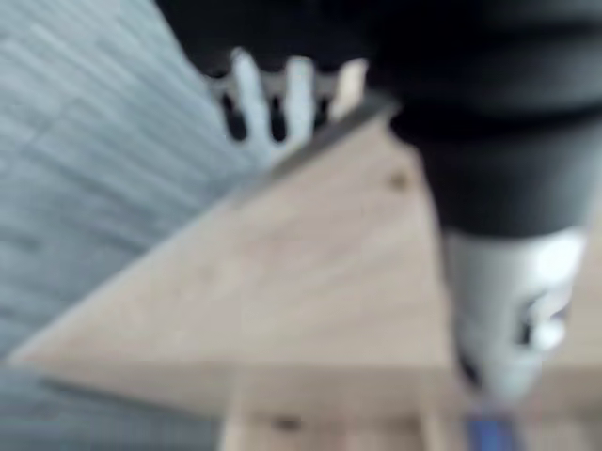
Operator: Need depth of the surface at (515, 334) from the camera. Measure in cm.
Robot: The camera is 10.1 centimeters from the surface at (515, 334).
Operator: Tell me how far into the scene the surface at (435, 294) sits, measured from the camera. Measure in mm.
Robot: 192 millimeters.
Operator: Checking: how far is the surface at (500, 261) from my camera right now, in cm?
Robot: 7.9 centimeters from the camera.
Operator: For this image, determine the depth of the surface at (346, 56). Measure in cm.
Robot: Maybe 7.2 centimeters.
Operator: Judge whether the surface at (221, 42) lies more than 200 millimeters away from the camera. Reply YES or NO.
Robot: NO
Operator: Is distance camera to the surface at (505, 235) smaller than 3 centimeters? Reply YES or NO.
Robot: NO
